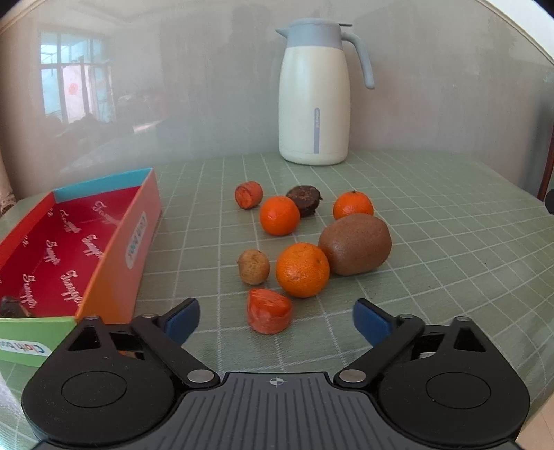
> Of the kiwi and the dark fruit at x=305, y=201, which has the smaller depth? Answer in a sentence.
It's the kiwi.
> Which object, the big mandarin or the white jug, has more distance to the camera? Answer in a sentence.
The white jug sits farther back.
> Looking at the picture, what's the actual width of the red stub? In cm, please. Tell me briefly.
Best guess: 3.3 centimetres.
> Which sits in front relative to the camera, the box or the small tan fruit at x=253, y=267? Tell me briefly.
Should be the box.
